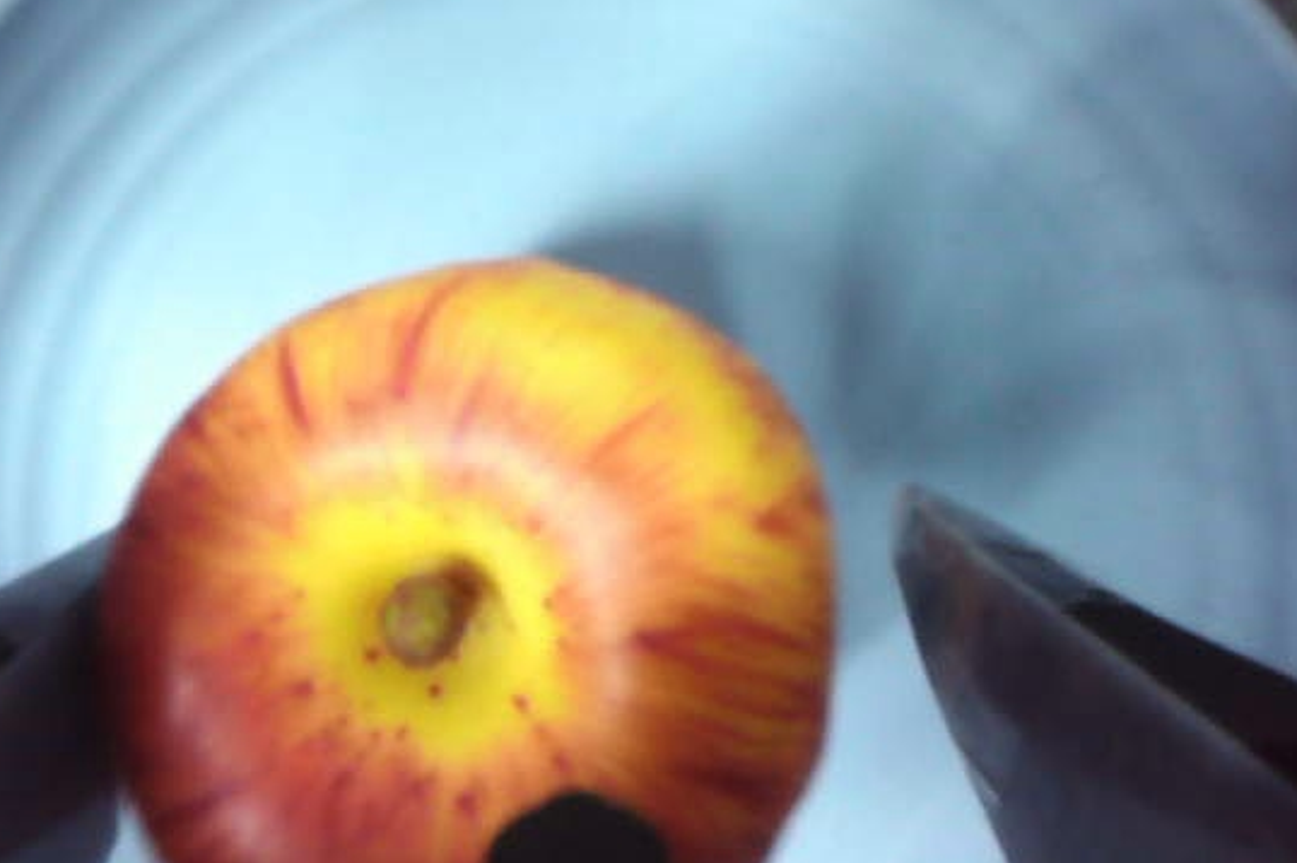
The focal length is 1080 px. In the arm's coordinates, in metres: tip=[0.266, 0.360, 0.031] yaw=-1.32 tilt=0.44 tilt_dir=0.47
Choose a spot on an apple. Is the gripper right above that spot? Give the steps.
Apple: pixel (478, 550)
Going straight down, the gripper lands at: (558, 515)
Error right in the picture ≈ -0.002 m
Error up in the picture ≈ 0.004 m
Picture right, in the arm's axes = (cos(yaw), sin(yaw)) = (cos(-1.32), sin(-1.32)) = (0.248, -0.969)
Picture up, in the arm's axes = (-sin(yaw), cos(yaw)) = (0.969, 0.248)
Move = error right * picture right + error up * picture up = -0.002 * (0.248, -0.969) + 0.004 * (0.969, 0.248) = (0.003, 0.003) m
New position = tip + move = (0.266, 0.360) + (0.003, 0.003) = (0.269, 0.363) m
Length of the move = sqrt(0.003^2 + 0.003^2) = 0.004 m
Lined up (within 0.02 m)? 0.004 < 0.02, so yes
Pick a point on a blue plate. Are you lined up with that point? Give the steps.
Blue plate: pixel (750, 25)
Going straight down, the gripper lands at: (558, 515)
Error right in the picture ≈ 0.023 m
Error up in the picture ≈ 0.063 m
Picture right, in the arm's axes = (cos(yaw), sin(yaw)) = (cos(-1.32), sin(-1.32)) = (0.248, -0.969)
Picture up, in the arm's axes = (-sin(yaw), cos(yaw)) = (0.969, 0.248)
Move = error right * picture right + error up * picture up = 0.023 * (0.248, -0.969) + 0.063 * (0.969, 0.248) = (0.067, -0.007) m
New position = tip + move = (0.266, 0.360) + (0.067, -0.007) = (0.333, 0.353) m
Length of the move = sqrt(0.067^2 + (-0.007)^2) = 0.067 m
Lined up (within 0.02 m)? 0.067 >= 0.02, so no
